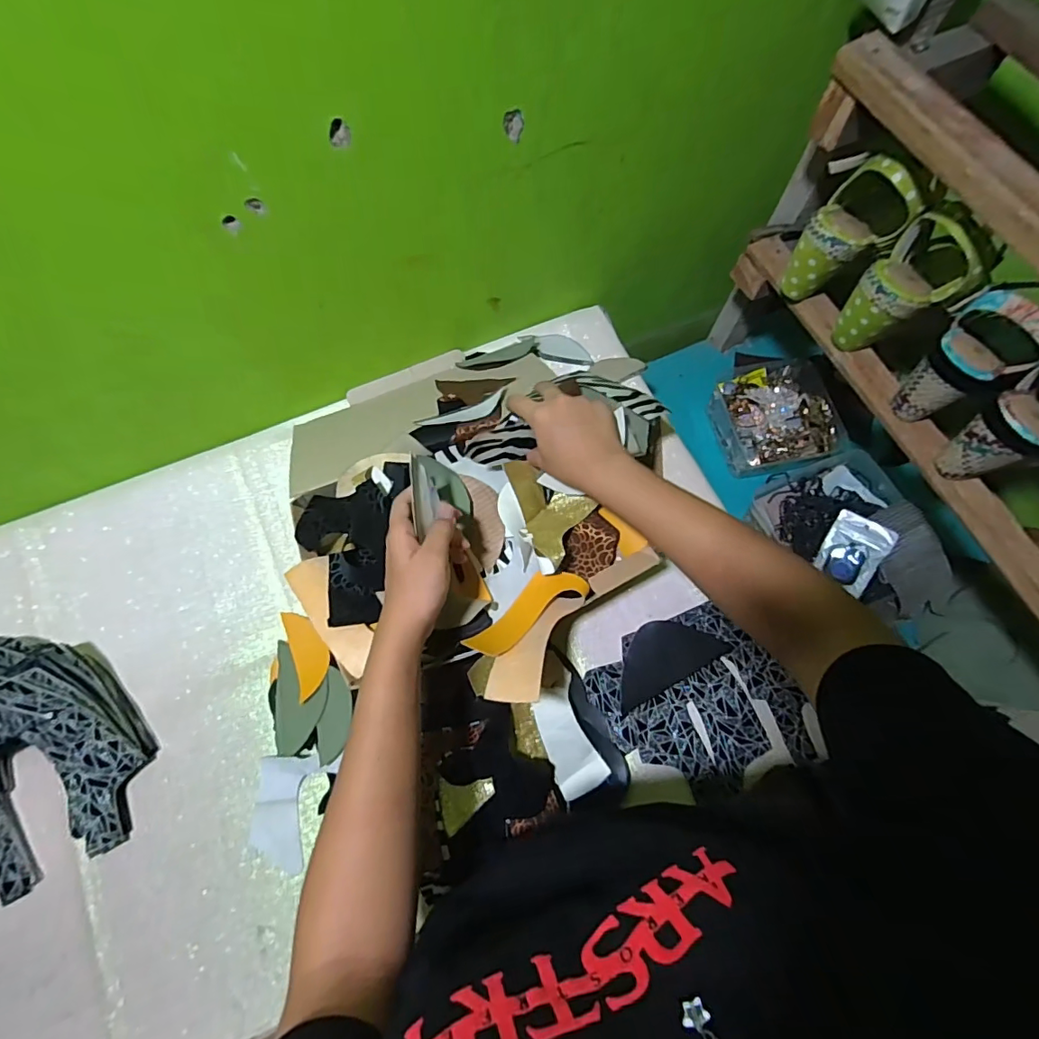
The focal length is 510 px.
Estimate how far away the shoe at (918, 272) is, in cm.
50.6
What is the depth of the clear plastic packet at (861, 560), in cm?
67.5
